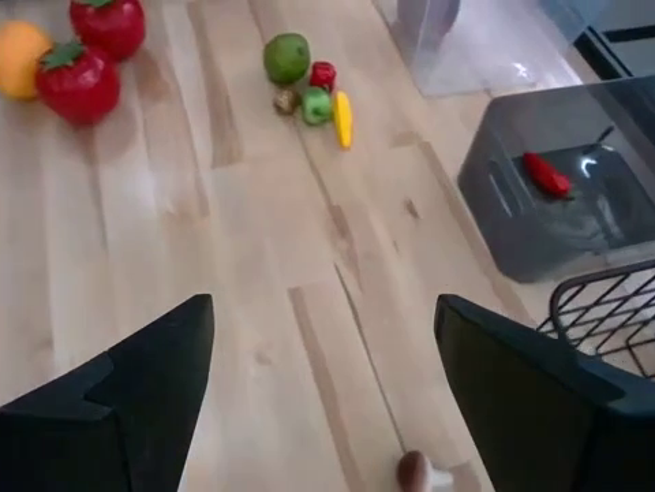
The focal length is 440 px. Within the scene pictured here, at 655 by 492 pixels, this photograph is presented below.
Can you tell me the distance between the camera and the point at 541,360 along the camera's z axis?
7.5 cm

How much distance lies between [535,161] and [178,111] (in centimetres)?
34.2

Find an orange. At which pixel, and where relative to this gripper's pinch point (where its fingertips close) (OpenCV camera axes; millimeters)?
[17,59], offset (-276, -182, 257)

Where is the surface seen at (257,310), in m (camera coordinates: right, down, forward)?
(-0.055, 0.050, 0.342)

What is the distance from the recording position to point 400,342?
1.136 ft

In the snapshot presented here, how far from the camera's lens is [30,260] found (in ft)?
1.097

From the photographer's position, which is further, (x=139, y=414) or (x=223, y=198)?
(x=223, y=198)

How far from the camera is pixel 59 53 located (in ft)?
1.168

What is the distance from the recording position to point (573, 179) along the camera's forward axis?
0.439 meters

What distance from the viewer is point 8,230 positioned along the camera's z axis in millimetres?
343

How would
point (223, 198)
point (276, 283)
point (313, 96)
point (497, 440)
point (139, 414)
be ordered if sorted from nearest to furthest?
point (139, 414) → point (497, 440) → point (276, 283) → point (223, 198) → point (313, 96)

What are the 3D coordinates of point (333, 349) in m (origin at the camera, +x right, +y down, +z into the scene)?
(0.004, 0.077, 0.337)

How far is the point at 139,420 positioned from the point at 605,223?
456 millimetres

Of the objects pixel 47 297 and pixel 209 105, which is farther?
pixel 209 105

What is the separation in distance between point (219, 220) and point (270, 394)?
5.85 inches

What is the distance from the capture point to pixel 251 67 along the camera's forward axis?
0.457 meters

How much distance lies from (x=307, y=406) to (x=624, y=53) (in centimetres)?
220.3

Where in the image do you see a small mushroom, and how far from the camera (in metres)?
(412,470), 0.290 metres

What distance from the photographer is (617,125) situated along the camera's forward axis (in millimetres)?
442
